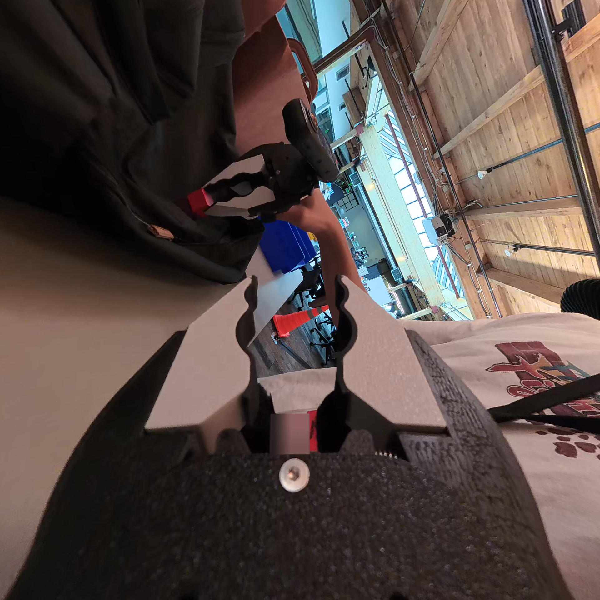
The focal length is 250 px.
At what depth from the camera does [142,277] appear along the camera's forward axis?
295mm

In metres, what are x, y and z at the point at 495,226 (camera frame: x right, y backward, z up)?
(3.286, -4.239, 1.245)

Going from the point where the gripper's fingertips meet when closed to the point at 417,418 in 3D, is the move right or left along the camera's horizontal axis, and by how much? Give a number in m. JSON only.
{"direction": "right", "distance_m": 0.030}

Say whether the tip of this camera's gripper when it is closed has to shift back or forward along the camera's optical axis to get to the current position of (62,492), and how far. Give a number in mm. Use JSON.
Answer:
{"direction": "back", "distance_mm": 100}

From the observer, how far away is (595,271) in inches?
108.90

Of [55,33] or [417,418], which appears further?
[55,33]

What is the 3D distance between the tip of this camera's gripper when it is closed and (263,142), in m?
0.676

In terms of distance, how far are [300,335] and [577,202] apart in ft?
10.807

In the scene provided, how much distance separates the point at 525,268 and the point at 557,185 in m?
1.559

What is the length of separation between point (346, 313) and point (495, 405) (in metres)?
0.275

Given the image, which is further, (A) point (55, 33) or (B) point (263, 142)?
(B) point (263, 142)

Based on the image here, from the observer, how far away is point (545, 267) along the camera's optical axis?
11.460ft

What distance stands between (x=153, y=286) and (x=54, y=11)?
0.223 m

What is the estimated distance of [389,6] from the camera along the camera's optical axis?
4057mm

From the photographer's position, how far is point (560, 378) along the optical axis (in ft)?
0.885

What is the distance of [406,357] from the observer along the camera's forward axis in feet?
0.267

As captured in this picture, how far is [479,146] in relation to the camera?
373.1 cm

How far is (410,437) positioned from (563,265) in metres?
4.545

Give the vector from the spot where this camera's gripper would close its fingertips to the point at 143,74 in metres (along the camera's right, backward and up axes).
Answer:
(-0.117, -0.037, 0.155)

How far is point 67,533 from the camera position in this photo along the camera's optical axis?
4.5cm

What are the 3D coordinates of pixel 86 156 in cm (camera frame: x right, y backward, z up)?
(-14.0, -16.5, 9.4)

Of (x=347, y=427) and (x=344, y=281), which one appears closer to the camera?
(x=344, y=281)

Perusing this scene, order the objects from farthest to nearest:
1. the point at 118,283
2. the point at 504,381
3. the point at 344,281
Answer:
1. the point at 504,381
2. the point at 118,283
3. the point at 344,281

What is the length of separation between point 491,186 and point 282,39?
4.757 m

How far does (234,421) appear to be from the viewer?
2.72 inches

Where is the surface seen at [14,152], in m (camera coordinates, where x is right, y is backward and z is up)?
(-0.174, -0.154, 0.090)

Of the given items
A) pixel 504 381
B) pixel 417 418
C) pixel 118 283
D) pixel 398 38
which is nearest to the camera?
pixel 417 418
